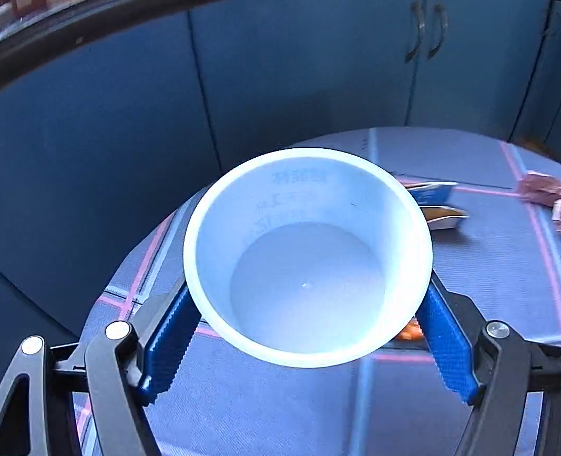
<question>Which is further into the scene, the round table at (308, 441) or point (515, 129)?</question>
<answer>Point (515, 129)</answer>
<question>i need the depth for point (416, 13)</question>
<answer>39 cm</answer>
<question>Need depth of point (248, 94) from the camera.</question>
<answer>37 cm</answer>
